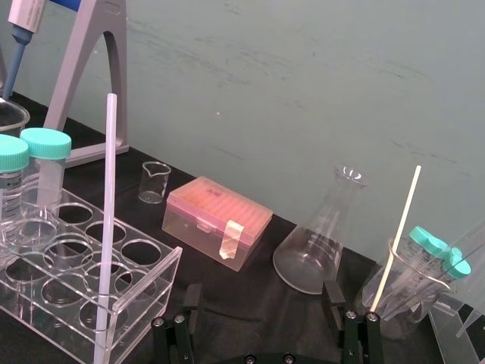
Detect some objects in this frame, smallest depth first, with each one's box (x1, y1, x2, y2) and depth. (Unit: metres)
1. small glass beaker: [0, 97, 30, 137], 0.274 m
2. glass beaker with tubes: [355, 227, 472, 339], 0.311 m
3. white plastic stick: [371, 165, 421, 312], 0.331 m
4. pink pipette tip box: [162, 177, 273, 271], 0.347 m
5. glass Erlenmeyer flask: [273, 165, 367, 294], 0.354 m
6. pipette: [3, 0, 45, 99], 0.364 m
7. grey pipette stand: [44, 0, 129, 167], 0.368 m
8. small glass beaker: [139, 162, 171, 204], 0.402 m

